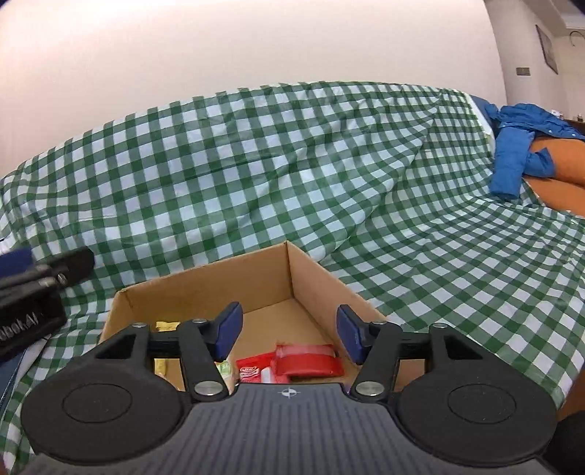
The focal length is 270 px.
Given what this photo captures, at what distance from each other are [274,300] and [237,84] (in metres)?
0.63

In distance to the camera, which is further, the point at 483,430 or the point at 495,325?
the point at 495,325

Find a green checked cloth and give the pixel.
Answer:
(292, 164)

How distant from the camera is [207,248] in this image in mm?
598

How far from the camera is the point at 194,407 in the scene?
0.05m

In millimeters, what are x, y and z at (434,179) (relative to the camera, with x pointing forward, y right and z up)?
(773, 467, 209)

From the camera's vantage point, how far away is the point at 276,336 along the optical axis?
0.37 meters

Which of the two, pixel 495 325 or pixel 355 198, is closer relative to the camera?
pixel 495 325

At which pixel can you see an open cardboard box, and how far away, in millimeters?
(255,281), 420 millimeters

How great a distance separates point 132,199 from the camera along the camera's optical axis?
0.55m

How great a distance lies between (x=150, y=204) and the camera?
562 millimetres

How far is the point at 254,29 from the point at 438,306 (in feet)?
2.95

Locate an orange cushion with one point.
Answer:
(559, 164)

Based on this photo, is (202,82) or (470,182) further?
(470,182)

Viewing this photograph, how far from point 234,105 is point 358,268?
0.49 metres

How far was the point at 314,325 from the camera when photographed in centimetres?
38.1

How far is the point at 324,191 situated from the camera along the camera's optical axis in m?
0.66

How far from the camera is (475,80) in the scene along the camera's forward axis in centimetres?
102.8

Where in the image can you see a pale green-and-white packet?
(225, 369)

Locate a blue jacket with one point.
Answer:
(519, 145)

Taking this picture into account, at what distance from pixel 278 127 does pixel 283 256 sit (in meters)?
0.38

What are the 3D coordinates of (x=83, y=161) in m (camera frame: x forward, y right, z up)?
(0.501, -0.499, 0.202)
